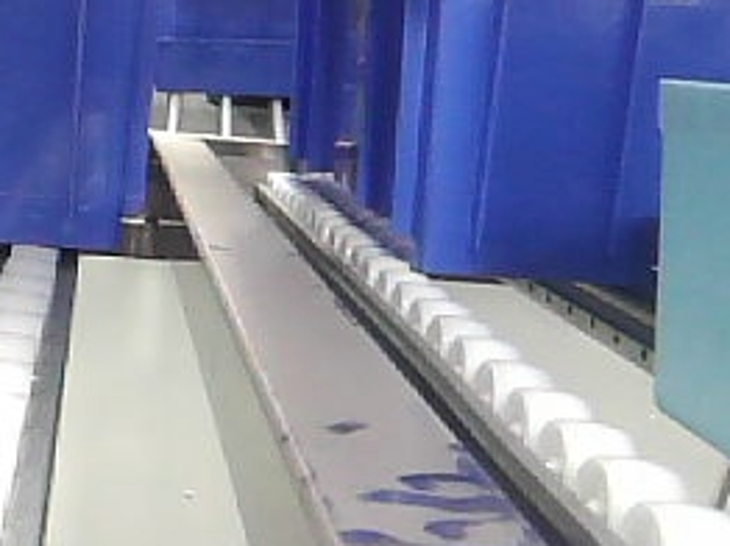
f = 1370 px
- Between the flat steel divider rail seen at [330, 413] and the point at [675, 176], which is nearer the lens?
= flat steel divider rail seen at [330, 413]
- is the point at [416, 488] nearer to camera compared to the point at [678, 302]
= Yes
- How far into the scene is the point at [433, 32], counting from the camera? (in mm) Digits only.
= 634
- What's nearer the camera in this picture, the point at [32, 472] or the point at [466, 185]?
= point at [32, 472]
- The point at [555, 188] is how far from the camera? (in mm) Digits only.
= 655
